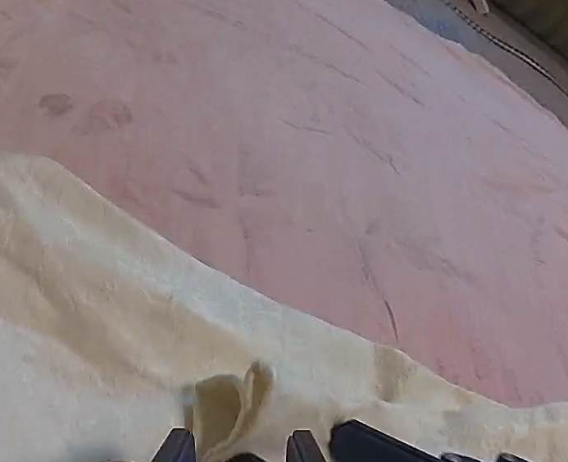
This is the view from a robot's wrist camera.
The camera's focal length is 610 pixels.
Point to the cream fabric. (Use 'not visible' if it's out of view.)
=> (222, 432)
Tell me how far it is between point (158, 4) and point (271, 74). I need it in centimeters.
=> 9.1 cm
